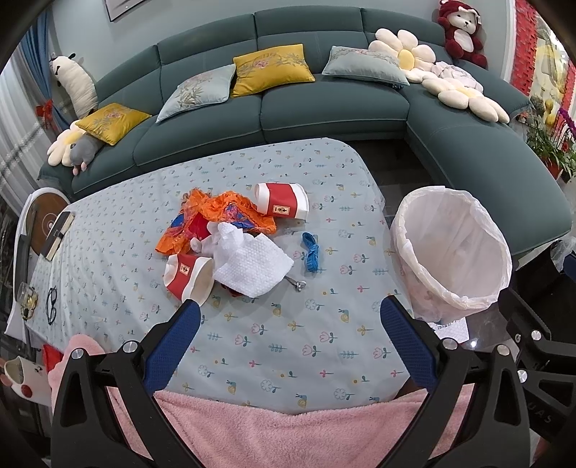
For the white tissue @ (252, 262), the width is 0.09m.
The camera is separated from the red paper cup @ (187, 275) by 0.32m.
